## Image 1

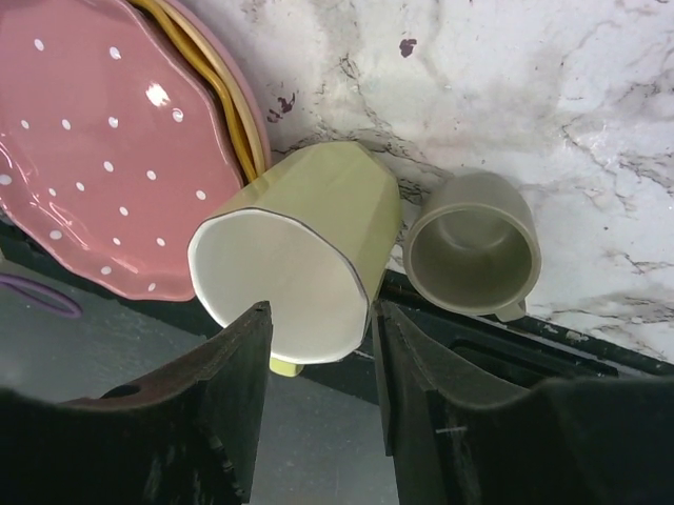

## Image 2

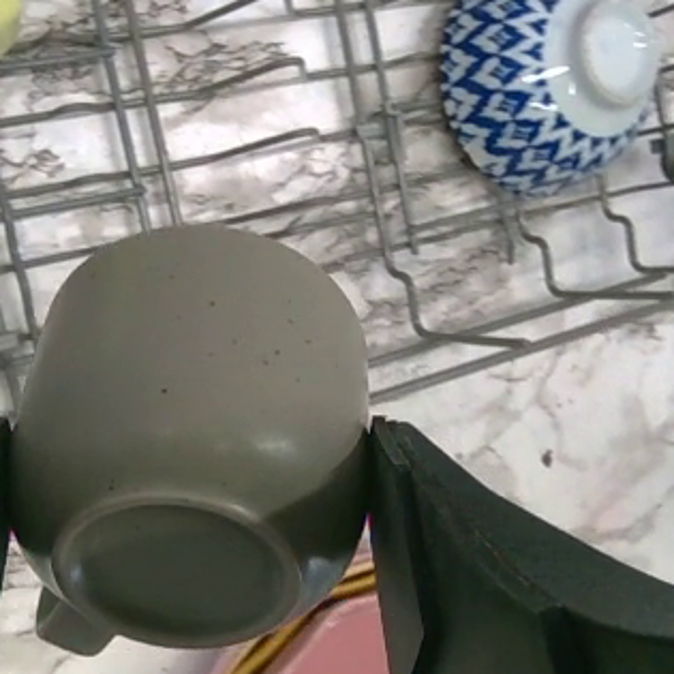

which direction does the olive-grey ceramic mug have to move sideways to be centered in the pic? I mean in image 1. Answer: left
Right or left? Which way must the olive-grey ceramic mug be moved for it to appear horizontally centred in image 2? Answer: right
